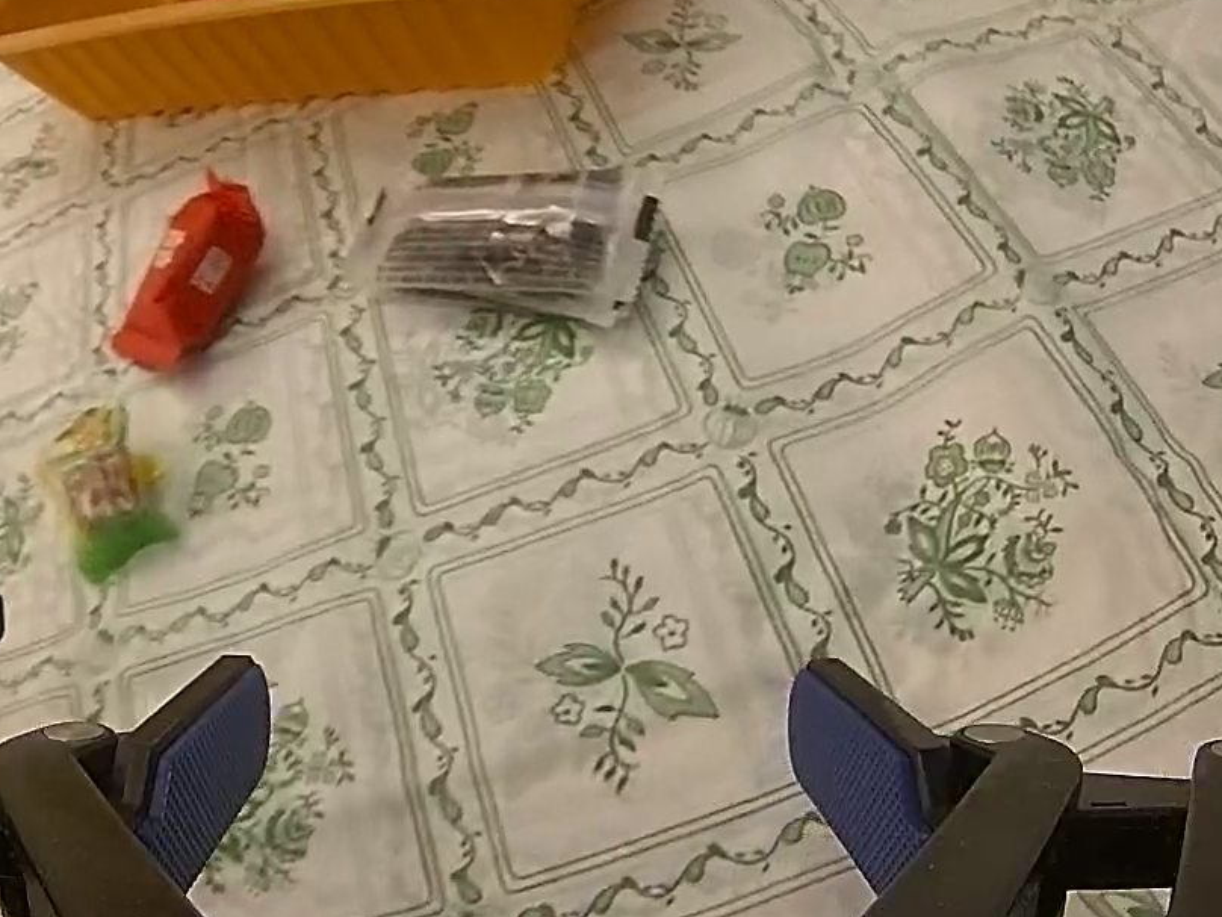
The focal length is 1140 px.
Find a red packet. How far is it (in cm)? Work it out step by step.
Position in the image: (209, 251)
Opposite edges: (150, 368), (241, 186)
Size in the image = √((241 − 150)² + (368 − 186)²) = 203 px
Actual size ≈ 6.3 cm
Distance from the camera = focal length × actual size ÷ size in the image = 1140 × 6.3 ÷ 203 = 35.4 cm
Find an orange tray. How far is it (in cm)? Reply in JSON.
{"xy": [259, 46], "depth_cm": 38.0}
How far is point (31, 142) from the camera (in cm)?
45.8
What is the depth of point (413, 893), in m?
0.226
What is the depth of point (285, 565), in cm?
28.7
